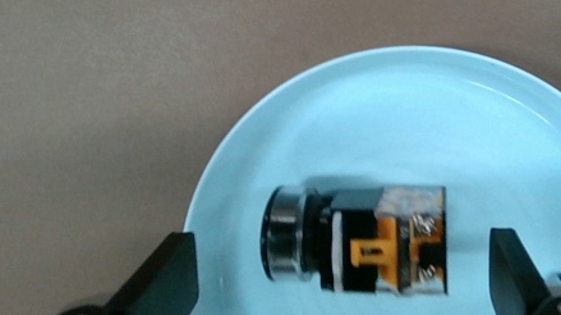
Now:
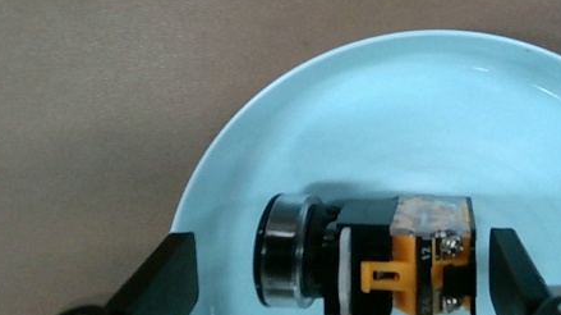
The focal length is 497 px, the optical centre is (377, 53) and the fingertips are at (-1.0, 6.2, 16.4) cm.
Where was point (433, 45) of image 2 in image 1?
[415, 58]
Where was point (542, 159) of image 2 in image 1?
[507, 156]
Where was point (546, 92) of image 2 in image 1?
[512, 100]
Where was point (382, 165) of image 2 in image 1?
[369, 160]
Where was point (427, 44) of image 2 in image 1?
[409, 57]
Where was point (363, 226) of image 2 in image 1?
[352, 210]
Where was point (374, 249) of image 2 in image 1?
[362, 229]
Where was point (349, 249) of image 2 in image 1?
[340, 230]
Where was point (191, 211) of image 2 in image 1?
[204, 200]
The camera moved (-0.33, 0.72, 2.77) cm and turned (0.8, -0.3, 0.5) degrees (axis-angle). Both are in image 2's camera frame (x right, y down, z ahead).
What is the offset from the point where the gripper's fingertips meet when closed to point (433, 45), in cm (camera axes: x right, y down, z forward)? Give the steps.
In image 1: (415, 58)
Lens distortion: small
Corrected for the turn = (415, 58) rotated by (-0.8, 0.3, -0.5) degrees = (418, 65)
Shift in y = 65 - 45 = 20 px
Pixels from centre = 65 - 53 = 12 px
Depth = (focal length * move down - pixels from centre * move ahead) / shift = (497 * 0.72 - 12 * 2.77) / 20 = (357.84 - 33.24) / 20 = 324.6 / 20 = 16.2 cm
Right of the camera = (x - centre x) * depth / focal length = (433 - 377) * 16.2 / 497 = 1.8 cm
Down from the camera = (y - centre y) * depth / focal length = (45 - 53) * 16.2 / 497 = -0.3 cm
From the fingertips = (right, down, depth) - fingertips = (1.8, -0.3, 16.2) - (-1.0, 6.2, 16.4) = (2.8, -6.5, -0.2) cm
Between the fingers? no
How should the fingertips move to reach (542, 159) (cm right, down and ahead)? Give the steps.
In image 1: (507, 156)
Lens distortion: small
Corrected for the turn = (507, 156) rotated by (-0.8, 0.3, -0.5) degrees = (511, 162)
Shift in x = 511 - 542 = -31 px
Pixels from centre = 511 - 377 = 134 px
Depth = (focal length * move right - pixels from centre * move ahead) / shift = (497 * (-0.33) - 134 * 2.77) / (-31) = (-164.01 - 371.18) / (-31) = -535.19 / (-31) = 17.3 cm
Right of the camera = (x - centre x) * depth / focal length = (542 - 377) * 17.3 / 497 = 5.7 cm
Down from the camera = (y - centre y) * depth / focal length = (159 - 53) * 17.3 / 497 = 3.7 cm
From the fingertips = (right, down, depth) - fingertips = (5.7, 3.7, 17.3) - (-1.0, 6.2, 16.4) = (6.7, -2.5, 0.9) cm
Between the fingers? no
